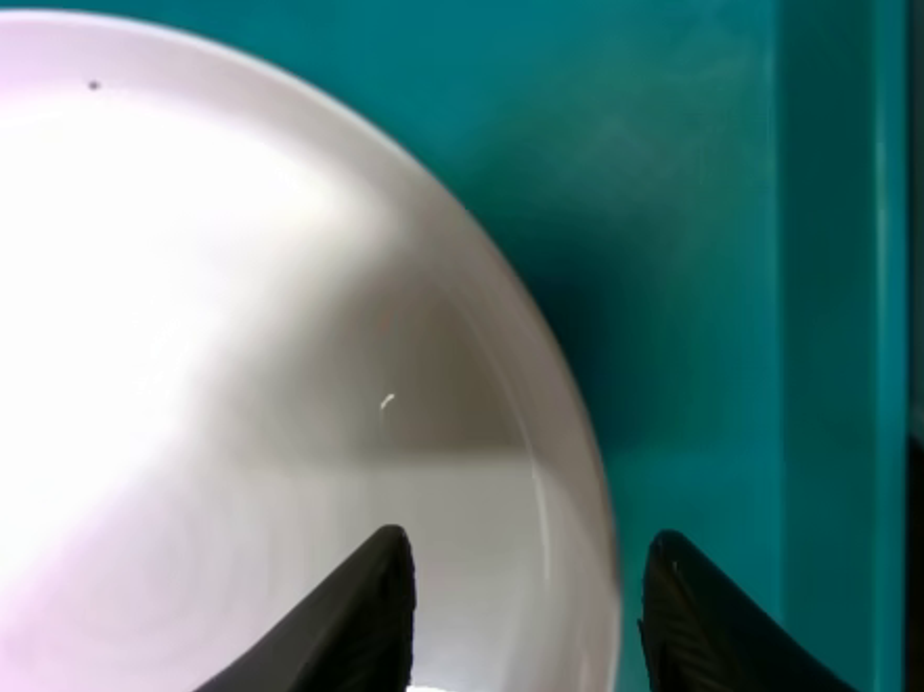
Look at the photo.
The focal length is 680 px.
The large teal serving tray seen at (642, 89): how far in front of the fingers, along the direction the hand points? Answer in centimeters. Estimated 5.9 cm.
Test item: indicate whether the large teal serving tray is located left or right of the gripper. That's right.
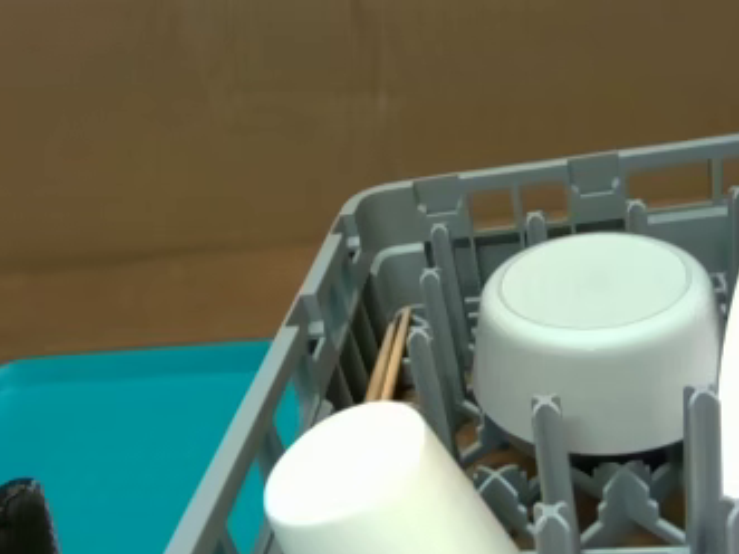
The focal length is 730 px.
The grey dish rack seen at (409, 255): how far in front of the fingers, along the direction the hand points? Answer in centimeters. Estimated 35.4 cm.
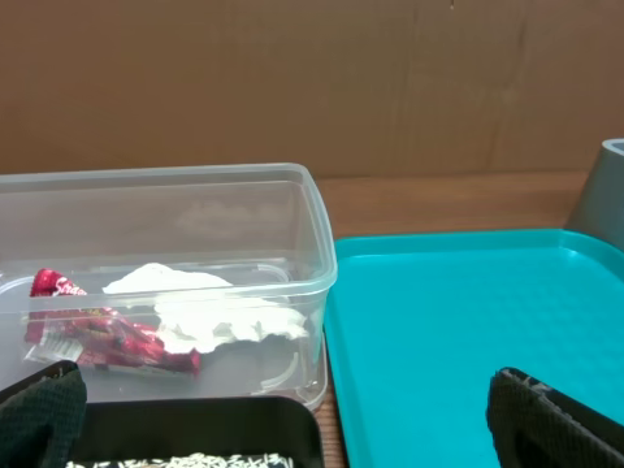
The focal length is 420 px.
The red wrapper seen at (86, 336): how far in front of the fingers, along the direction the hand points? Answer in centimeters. Estimated 12.5 cm.
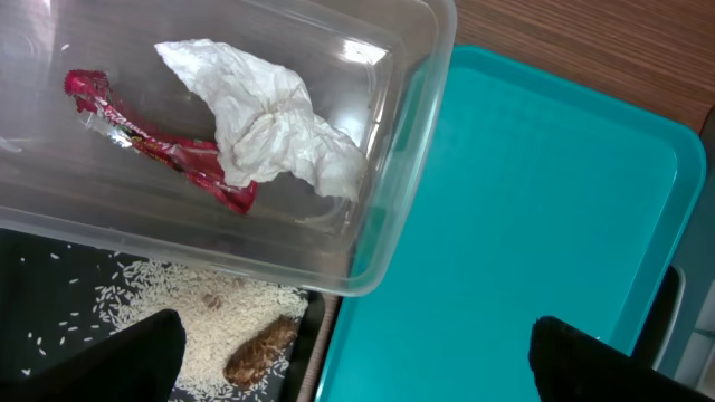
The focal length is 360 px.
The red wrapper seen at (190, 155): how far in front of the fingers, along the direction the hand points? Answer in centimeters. Estimated 17.3 cm.
